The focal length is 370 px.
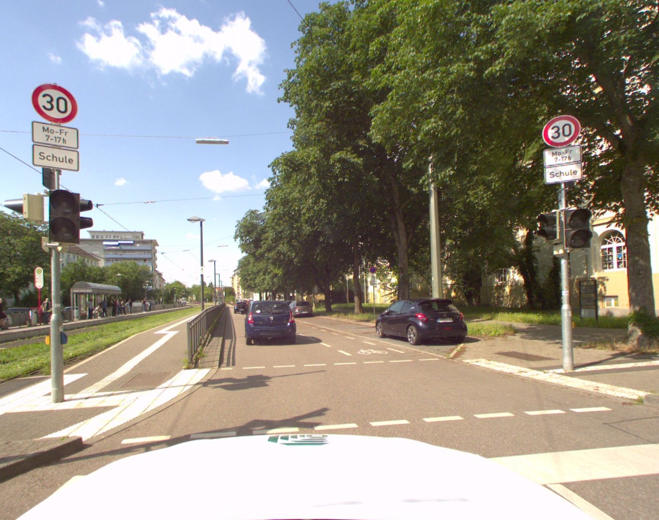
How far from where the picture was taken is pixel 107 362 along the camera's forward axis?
320 inches

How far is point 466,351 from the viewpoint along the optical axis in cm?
991

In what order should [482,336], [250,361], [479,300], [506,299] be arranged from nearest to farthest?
1. [250,361]
2. [482,336]
3. [506,299]
4. [479,300]

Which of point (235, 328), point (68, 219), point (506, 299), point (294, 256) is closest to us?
point (68, 219)

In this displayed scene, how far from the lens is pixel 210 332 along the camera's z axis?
13927mm

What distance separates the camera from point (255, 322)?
37.0 feet

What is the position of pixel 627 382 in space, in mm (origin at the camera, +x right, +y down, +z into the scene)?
(4803, 1990, 6389)

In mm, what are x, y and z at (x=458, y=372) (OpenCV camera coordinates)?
(2443, 2158, 7235)

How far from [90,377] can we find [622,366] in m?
10.4

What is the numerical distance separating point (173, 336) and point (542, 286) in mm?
27118

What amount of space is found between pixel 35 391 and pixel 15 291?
45.5 metres

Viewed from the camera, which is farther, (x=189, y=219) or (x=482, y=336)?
(x=189, y=219)

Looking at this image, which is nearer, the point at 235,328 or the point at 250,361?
the point at 250,361

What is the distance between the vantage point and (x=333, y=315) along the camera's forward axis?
2994cm

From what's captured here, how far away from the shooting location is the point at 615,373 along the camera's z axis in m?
7.08

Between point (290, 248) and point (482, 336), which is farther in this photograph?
point (290, 248)

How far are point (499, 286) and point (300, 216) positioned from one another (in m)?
28.3

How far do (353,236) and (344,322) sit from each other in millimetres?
7767

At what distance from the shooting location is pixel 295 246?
2669 centimetres

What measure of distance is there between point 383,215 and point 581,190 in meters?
16.4

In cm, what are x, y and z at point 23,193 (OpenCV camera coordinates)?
(-445, -96, 503)

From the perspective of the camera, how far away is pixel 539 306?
29127mm

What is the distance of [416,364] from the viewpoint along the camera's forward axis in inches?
318
